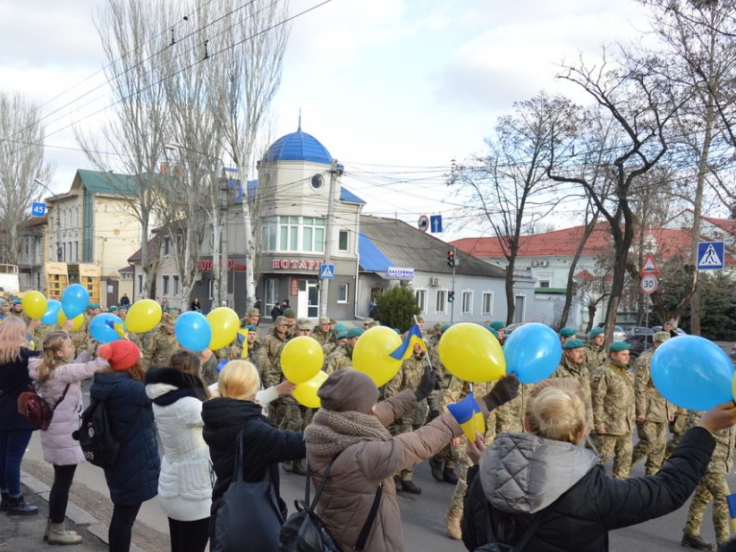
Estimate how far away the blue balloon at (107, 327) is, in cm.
696.5
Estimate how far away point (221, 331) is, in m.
6.148
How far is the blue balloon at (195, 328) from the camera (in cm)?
550.0
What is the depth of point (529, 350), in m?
3.461
